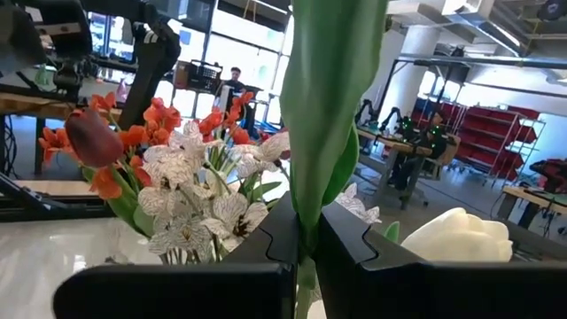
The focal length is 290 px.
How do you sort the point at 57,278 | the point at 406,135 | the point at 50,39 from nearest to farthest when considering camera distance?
1. the point at 50,39
2. the point at 57,278
3. the point at 406,135

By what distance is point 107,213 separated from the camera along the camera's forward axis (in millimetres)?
610

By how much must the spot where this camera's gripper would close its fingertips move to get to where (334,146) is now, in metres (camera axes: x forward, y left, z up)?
(-0.032, -0.003, 0.021)

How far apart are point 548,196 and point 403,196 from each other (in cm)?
146.8

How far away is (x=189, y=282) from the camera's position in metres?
0.034

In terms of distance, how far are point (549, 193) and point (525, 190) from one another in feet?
0.849

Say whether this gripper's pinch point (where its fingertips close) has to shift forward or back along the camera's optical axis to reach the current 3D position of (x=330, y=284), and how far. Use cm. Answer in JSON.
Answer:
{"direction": "back", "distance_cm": 3.0}

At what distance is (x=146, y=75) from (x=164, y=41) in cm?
8.1

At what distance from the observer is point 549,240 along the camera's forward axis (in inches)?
88.48

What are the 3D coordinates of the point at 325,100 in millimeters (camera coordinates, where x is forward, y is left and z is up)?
(71, -11, 14)

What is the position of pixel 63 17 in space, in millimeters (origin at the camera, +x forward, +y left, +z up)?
(307, 236, 150)

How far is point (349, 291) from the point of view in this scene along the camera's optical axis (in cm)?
6.5

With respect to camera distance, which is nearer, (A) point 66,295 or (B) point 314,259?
(A) point 66,295

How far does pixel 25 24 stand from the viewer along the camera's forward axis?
0.277 metres

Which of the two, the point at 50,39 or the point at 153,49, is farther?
the point at 153,49

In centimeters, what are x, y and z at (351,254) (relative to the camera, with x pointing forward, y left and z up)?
(6.3, -1.5, -2.1)

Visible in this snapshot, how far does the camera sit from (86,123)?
0.738 ft

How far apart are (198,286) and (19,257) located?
605 millimetres

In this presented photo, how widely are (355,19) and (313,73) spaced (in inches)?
0.59

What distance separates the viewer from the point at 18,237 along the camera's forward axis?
49.2 cm

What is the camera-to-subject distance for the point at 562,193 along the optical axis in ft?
7.866

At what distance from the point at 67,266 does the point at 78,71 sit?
124.1cm

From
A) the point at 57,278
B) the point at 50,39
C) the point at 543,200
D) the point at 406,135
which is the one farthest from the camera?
the point at 406,135

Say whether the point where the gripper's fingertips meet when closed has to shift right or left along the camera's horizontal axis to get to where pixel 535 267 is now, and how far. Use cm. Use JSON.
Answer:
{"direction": "right", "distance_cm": 2.1}

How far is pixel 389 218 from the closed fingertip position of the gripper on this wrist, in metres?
3.342

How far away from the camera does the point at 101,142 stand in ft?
0.769

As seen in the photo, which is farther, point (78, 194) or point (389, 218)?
point (389, 218)
